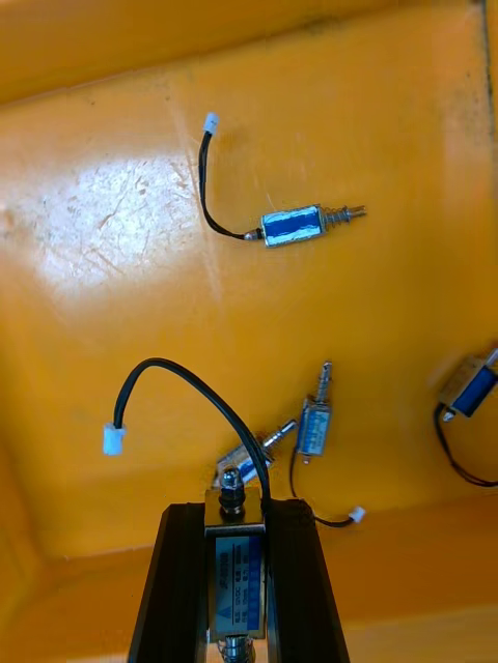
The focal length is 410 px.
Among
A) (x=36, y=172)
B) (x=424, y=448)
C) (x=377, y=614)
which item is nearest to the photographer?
(x=377, y=614)

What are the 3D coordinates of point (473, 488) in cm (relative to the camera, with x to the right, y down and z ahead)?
(13.9, 9.9, 23.9)

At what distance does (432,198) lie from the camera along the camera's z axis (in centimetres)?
20.8

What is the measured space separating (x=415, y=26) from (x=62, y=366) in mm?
254

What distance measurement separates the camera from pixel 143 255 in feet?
0.722

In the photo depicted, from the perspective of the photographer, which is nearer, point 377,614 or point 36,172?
point 377,614

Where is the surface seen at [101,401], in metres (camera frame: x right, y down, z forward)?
(-0.081, 0.047, 0.238)

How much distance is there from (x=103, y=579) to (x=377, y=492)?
0.173 m

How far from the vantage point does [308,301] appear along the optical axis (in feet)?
0.727

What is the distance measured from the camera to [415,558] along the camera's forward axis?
212 millimetres

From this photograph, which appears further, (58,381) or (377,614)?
(58,381)

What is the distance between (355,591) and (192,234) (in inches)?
7.87

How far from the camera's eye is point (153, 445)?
0.243 meters

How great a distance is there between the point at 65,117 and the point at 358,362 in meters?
0.202

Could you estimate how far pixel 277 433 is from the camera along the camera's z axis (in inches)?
9.20

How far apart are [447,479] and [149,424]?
7.04 inches

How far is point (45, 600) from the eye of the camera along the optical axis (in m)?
0.236

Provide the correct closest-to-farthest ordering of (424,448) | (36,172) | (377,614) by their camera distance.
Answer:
(377,614)
(36,172)
(424,448)

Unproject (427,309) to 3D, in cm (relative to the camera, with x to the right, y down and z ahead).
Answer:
(10.2, -0.7, 21.9)

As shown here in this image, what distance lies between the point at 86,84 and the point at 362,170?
0.146 meters

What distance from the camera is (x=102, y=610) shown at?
8.74 inches

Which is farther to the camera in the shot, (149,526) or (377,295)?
(149,526)

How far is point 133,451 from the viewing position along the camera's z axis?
0.244 m
